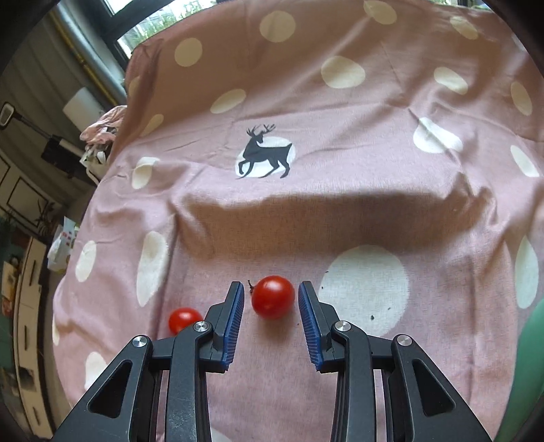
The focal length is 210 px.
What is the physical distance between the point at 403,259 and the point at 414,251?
0.038 feet

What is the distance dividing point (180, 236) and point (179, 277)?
3.6cm

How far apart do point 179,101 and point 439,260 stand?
48.3cm

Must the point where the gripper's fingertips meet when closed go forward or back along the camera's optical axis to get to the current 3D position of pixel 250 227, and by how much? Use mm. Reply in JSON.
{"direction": "forward", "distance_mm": 31}

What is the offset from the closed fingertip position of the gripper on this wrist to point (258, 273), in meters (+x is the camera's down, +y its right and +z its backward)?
(-0.006, -0.011, -0.030)

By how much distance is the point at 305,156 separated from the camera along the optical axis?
0.648 ft

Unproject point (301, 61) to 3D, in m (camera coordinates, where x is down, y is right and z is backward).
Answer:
(-0.279, 0.048, -0.252)

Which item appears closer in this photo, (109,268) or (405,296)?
(405,296)

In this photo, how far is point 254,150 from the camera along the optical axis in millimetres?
225

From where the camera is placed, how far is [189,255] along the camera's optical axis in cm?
17.2

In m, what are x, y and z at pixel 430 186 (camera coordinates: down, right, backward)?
(-0.034, 0.116, -0.117)

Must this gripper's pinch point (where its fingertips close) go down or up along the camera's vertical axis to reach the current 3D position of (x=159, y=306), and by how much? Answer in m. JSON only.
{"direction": "down", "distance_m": 0.022}

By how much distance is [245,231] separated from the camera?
6.40 inches

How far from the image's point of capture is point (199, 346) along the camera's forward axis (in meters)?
0.070

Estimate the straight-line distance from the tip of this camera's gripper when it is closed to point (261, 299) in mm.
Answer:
9

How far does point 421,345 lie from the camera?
0.099m

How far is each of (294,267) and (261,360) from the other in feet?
0.243

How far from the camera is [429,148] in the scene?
14.7cm

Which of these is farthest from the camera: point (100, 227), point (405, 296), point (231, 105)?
point (231, 105)

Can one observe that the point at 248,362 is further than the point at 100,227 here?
No

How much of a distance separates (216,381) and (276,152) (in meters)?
0.223

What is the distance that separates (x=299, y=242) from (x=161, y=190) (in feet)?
0.610

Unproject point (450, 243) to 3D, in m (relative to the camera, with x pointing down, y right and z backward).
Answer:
(0.008, 0.135, -0.116)

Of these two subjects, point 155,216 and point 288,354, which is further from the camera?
point 155,216

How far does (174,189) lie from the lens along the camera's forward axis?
0.639 feet

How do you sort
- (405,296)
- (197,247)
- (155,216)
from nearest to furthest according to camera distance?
(405,296) < (197,247) < (155,216)

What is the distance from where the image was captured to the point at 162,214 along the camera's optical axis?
0.628 feet
